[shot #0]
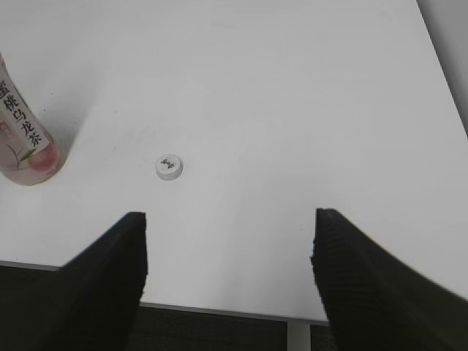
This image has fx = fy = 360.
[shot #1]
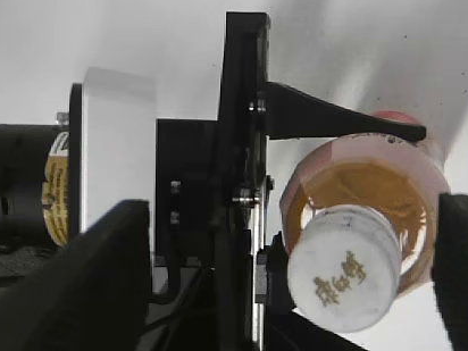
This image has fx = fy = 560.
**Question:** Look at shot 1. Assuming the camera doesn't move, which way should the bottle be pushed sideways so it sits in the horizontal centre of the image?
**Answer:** Left

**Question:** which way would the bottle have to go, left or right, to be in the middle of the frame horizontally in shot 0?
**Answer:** Right

